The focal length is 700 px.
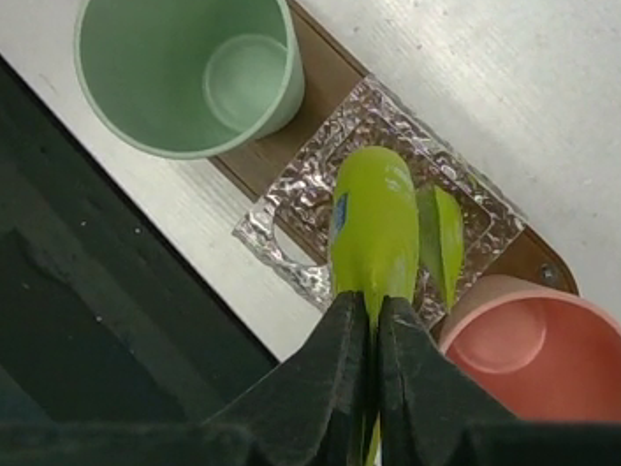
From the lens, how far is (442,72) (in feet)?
1.349

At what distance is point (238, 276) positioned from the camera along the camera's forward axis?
44.2cm

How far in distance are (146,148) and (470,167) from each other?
143 mm

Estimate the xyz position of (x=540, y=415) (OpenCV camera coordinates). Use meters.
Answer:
(0.114, 0.090, 0.333)

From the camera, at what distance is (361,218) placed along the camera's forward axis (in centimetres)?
18.0

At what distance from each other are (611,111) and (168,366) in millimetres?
318

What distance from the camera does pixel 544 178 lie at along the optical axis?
1.342 feet

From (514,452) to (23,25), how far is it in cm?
47.3

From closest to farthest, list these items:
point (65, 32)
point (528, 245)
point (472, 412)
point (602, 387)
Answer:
point (472, 412) → point (602, 387) → point (528, 245) → point (65, 32)

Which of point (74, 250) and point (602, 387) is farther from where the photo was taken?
point (74, 250)

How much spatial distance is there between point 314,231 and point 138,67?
0.109 metres

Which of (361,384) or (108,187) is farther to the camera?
(108,187)

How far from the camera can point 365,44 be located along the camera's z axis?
16.37 inches

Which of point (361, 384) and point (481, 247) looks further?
point (481, 247)

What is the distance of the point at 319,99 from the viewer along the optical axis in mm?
397

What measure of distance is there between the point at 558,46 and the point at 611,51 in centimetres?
3.2

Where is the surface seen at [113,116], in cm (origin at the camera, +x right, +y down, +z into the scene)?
(-7.8, -4.7, 28.6)

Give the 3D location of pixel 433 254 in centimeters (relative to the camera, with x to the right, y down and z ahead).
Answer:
(4.7, 0.8, 26.2)

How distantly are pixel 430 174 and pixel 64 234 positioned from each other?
25.4cm

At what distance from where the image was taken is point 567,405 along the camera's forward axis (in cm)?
32.1

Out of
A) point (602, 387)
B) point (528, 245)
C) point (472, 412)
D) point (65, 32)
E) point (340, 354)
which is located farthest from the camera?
point (65, 32)

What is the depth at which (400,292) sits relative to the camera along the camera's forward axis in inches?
6.26

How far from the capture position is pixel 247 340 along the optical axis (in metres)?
0.446
